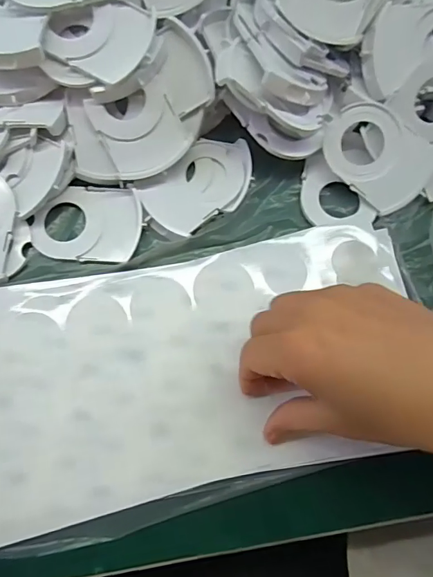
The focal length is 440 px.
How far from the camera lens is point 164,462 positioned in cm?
25.6

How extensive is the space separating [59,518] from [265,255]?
8.16 inches

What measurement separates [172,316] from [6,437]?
0.408 feet

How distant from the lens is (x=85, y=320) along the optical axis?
0.28 m

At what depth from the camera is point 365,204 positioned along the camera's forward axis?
0.32m

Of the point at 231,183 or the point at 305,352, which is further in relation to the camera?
the point at 231,183

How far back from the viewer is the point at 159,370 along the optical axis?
0.27 m

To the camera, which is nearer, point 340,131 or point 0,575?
point 0,575

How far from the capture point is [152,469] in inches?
10.08

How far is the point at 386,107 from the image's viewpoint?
314mm

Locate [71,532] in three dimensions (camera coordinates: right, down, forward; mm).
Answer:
(-85, 143, 250)

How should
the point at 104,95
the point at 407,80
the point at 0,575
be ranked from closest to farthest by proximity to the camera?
the point at 0,575, the point at 104,95, the point at 407,80

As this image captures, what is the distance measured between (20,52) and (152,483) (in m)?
0.27

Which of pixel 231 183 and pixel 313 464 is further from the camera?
pixel 231 183

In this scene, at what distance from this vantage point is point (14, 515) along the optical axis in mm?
244

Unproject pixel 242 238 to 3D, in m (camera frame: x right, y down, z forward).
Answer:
(0.017, -0.035, 0.311)

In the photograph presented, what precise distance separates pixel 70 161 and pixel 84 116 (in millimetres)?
31

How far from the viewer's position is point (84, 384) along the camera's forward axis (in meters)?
0.27

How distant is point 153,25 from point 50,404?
24.7 cm

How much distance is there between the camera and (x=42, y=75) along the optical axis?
0.908 feet

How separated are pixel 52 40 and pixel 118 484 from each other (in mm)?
277

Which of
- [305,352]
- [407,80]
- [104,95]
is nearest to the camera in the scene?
[305,352]

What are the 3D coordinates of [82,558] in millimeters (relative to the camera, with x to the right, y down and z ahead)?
(-78, 156, 247)
